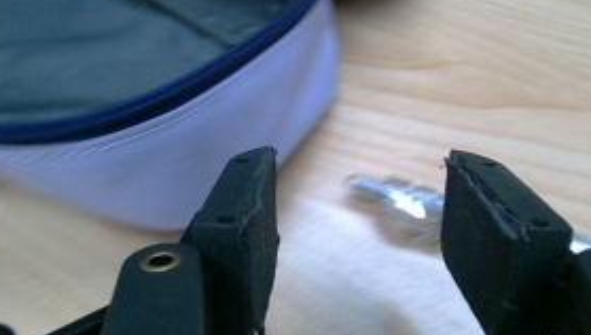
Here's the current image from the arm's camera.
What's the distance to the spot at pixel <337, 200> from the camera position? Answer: It's 14.5 centimeters away.
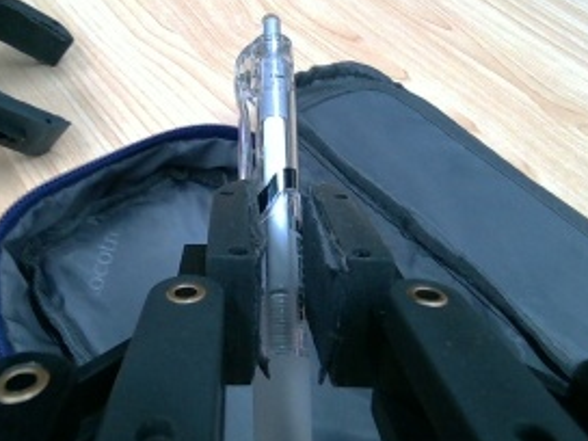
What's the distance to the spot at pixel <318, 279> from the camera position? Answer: It's 8.4 centimeters away.
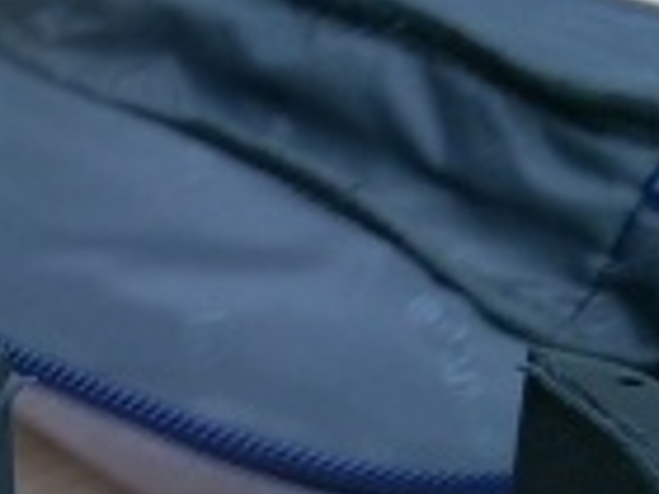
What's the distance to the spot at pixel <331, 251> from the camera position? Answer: It's 22.1 centimeters away.
